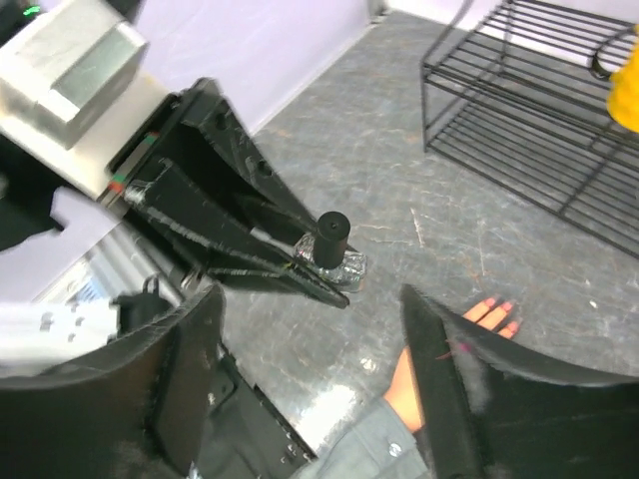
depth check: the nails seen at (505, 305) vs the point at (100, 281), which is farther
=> The point at (100, 281) is more distant.
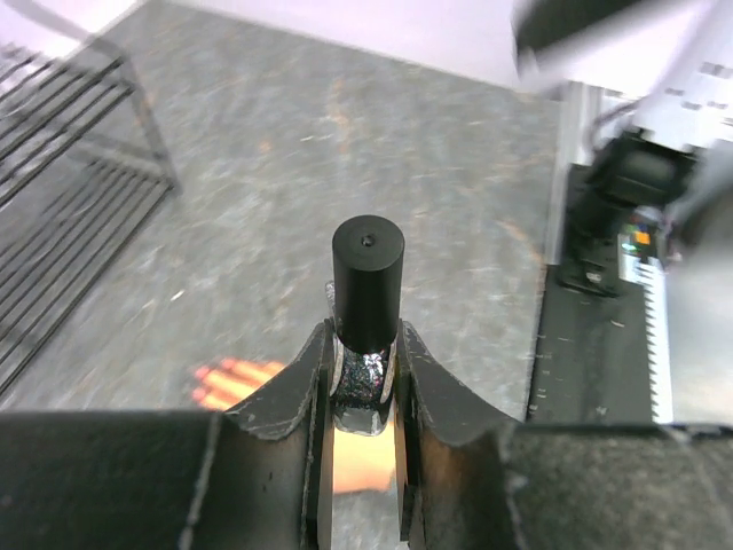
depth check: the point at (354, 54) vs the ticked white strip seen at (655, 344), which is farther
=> The point at (354, 54) is more distant.
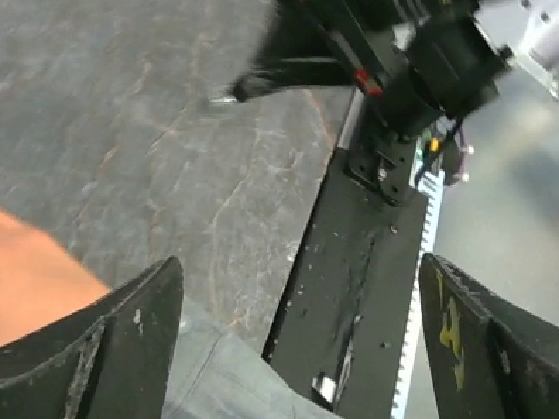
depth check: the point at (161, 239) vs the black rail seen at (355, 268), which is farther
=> The black rail seen at (355, 268) is more distant.
